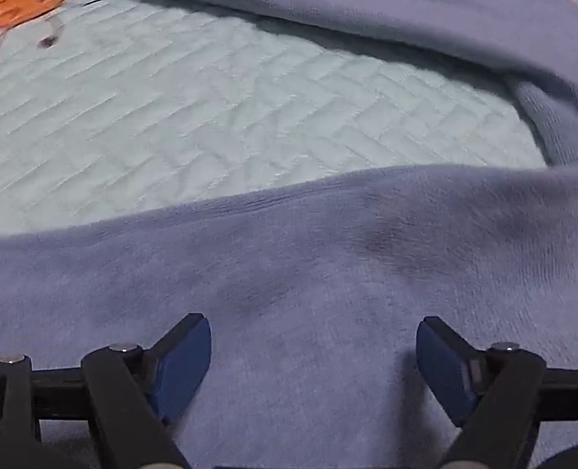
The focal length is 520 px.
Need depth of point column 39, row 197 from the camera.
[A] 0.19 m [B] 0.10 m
A
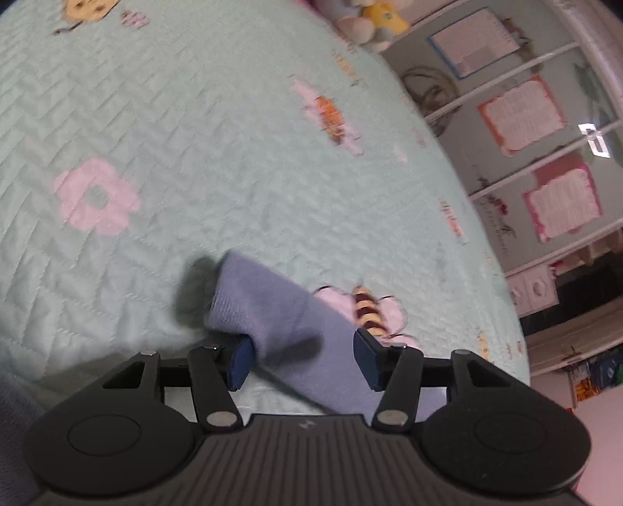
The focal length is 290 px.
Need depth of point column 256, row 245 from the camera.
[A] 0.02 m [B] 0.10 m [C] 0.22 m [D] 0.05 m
C
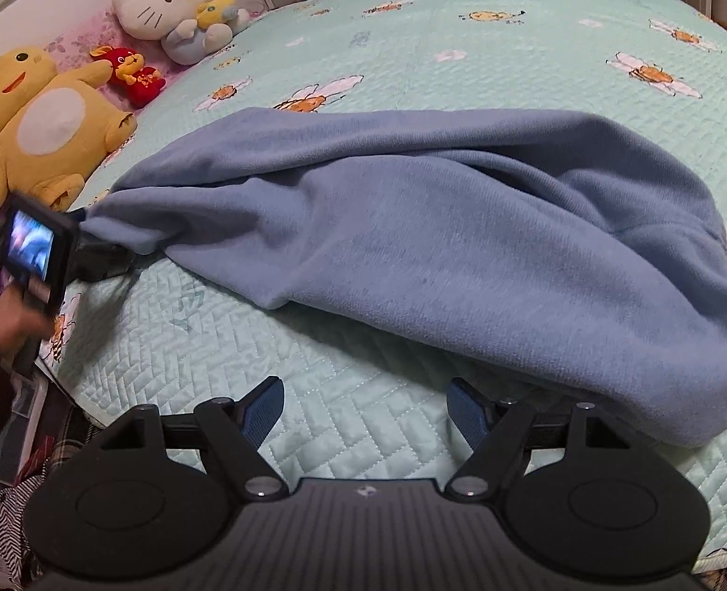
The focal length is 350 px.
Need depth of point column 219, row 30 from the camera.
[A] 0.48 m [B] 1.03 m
B
